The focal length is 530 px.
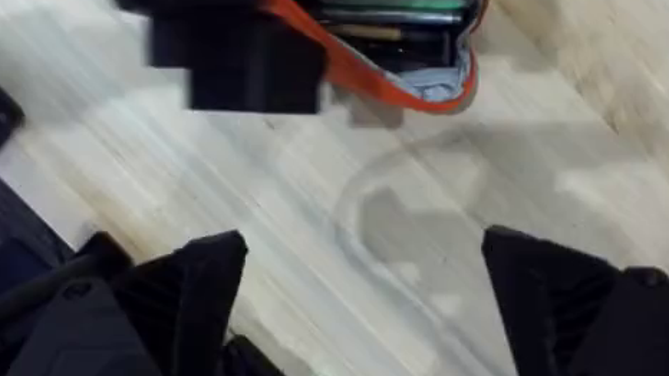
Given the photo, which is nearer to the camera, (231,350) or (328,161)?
(328,161)

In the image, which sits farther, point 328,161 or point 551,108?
point 328,161

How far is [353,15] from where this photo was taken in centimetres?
42.1

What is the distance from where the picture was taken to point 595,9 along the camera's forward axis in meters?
0.423

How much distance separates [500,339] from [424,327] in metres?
0.071

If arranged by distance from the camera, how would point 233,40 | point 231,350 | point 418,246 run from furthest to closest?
point 231,350
point 418,246
point 233,40

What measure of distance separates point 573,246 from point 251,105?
0.347 metres

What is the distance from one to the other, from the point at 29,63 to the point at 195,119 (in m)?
0.173

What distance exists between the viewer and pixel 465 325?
18.91 inches

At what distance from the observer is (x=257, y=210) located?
0.501 metres

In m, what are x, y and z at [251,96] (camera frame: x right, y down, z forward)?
(-0.034, -0.037, 0.219)

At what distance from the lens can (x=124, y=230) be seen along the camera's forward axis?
1.737 feet

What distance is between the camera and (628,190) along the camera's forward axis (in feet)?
1.434

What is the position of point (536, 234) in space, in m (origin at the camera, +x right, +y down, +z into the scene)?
(0.179, 0.041, 0.456)

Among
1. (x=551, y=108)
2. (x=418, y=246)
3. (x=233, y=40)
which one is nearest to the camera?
(x=233, y=40)

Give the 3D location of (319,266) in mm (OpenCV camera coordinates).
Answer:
(-14, 75, 498)

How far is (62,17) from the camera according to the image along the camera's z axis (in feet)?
1.668

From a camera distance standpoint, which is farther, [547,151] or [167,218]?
[167,218]

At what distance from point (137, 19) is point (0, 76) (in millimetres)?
153

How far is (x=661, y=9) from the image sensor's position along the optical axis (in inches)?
16.28

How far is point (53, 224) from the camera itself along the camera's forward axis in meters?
0.543

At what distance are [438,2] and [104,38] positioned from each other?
309mm

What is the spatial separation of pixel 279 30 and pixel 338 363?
0.375m
